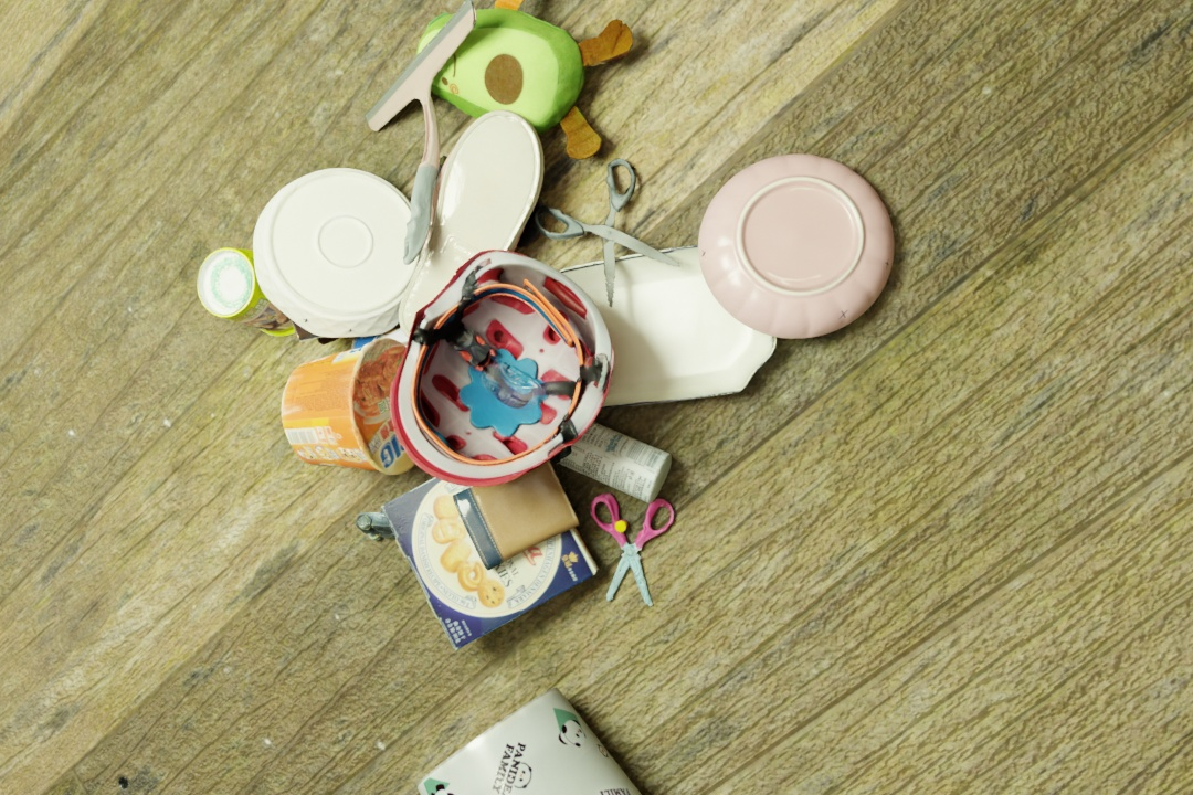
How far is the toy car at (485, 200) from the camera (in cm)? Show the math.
Opposite edges: (466, 141), (466, 259)
Physical size across the view ~ 13.5 cm
Size in pixels = 259 - 141 = 118 px
Focal length ~ 1010 px
Distance from the camera = focal length * physical size / size in pixels = 1010 * 13.5 / 118 = 115.6 cm
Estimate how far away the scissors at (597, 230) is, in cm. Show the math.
Opposite edges: (609, 160), (676, 266)
Physical size across the view ~ 13.5 cm
Size in pixels = sqrt((676 - 609)**2 + (266 - 160)**2) = 125 px
Distance from the camera = focal length * physical size / size in pixels = 1010 * 13.5 / 125 = 109.1 cm
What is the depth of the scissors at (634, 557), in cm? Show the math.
Opposite edges: (611, 493), (611, 601)
Physical size across the view ~ 11.8 cm
Size in pixels = 601 - 493 = 108 px
Distance from the camera = focal length * physical size / size in pixels = 1010 * 11.8 / 108 = 110.4 cm
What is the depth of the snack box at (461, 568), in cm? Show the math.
Opposite edges: (433, 611), (577, 533)
Physical size across the view ~ 18.4 cm
Size in pixels = sqrt((577 - 433)**2 + (611 - 533)**2) = 164 px
Distance from the camera = focal length * physical size / size in pixels = 1010 * 18.4 / 164 = 113.3 cm
